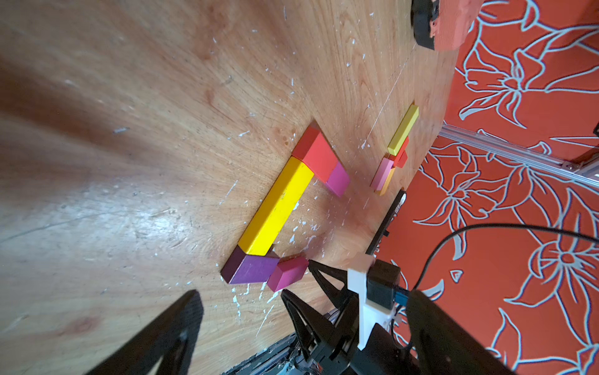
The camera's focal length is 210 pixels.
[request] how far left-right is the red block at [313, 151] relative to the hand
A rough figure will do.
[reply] Best guess: 1 centimeter to the right.
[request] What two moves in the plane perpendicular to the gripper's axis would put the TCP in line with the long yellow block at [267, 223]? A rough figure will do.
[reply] The gripper should go 3 centimeters to the left and 3 centimeters down.
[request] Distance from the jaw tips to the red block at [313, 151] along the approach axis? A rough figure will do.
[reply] 12 centimeters forward.
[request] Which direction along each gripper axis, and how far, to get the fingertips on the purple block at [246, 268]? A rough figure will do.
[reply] Using the gripper's own axes, the move from the fingertips to the purple block at [246, 268] is 5 centimeters to the left, 6 centimeters down and 7 centimeters forward.
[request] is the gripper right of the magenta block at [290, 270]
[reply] Yes.
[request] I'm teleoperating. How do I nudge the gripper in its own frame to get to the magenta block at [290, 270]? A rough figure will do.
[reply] The fingertips will meet the magenta block at [290, 270] after a gripper-frame move of 2 centimeters to the left, 12 centimeters down and 12 centimeters forward.
